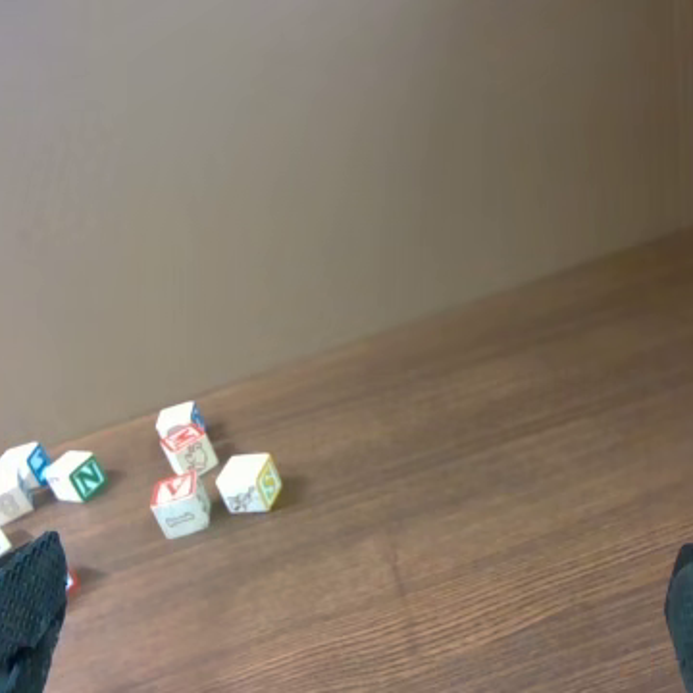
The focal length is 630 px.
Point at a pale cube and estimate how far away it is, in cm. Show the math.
Position in the image: (247, 482)
Endpoints: (218, 485), (280, 480)
Size in pixels = sqrt((280 - 218)**2 + (485 - 480)**2) = 62 px
Physical size ~ 4.2 cm
Depth = focal length * physical size / size in pixels = 630 * 4.2 / 62 = 42.7 cm
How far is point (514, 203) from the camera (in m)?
0.63
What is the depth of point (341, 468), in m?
0.46
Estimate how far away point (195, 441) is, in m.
0.49
